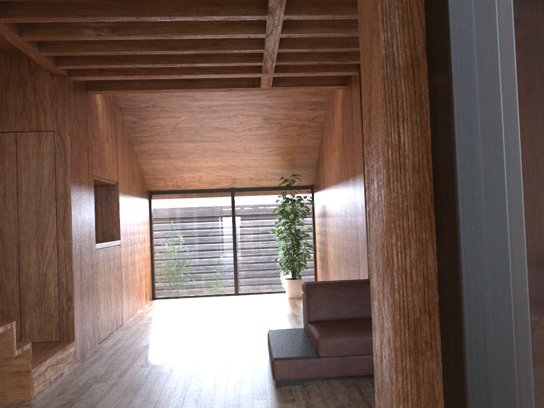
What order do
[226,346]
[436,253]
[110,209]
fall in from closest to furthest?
1. [436,253]
2. [226,346]
3. [110,209]

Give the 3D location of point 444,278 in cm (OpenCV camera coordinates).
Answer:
(19, 8, 53)

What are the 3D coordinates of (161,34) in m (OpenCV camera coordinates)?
(-0.77, -1.12, 3.06)

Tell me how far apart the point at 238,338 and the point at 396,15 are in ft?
13.2

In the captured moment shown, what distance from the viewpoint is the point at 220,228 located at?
6.85 metres

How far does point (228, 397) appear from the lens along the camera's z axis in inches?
113

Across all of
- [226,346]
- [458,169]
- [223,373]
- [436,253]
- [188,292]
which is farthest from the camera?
[188,292]

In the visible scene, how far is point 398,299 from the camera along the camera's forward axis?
21.6 inches

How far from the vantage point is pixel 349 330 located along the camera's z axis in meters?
3.12

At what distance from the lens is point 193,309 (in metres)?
5.84

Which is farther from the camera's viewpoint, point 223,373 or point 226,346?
point 226,346

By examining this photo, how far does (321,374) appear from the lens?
3.02 metres

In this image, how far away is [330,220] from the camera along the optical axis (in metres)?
5.62

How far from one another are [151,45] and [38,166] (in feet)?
4.49

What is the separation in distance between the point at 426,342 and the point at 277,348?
282cm

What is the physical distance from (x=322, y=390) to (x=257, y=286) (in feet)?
13.1

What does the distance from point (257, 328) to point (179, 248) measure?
2.54 meters

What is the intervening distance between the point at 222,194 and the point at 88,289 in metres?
3.03

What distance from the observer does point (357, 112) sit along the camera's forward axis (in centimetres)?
408

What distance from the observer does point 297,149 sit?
6207 millimetres

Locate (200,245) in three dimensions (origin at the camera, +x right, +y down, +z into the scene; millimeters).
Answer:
(-1154, 564, 6818)

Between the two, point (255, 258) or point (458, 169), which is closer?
point (458, 169)

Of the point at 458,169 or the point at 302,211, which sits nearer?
the point at 458,169
